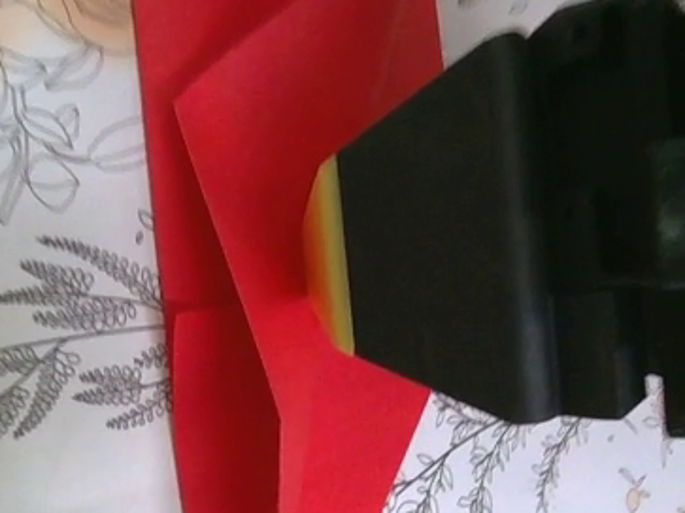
the surface at (427, 227)–the creased red paper near (250, 215) distance - 0.053 m.
sensor-to-creased red paper near (250, 215) distance - 0.160 m.
true distance the surface at (548, 214) to the surface at (648, 319) - 0.023 m.
the surface at (70, 19) rearward offset from the surface at (648, 319) - 0.031 m.
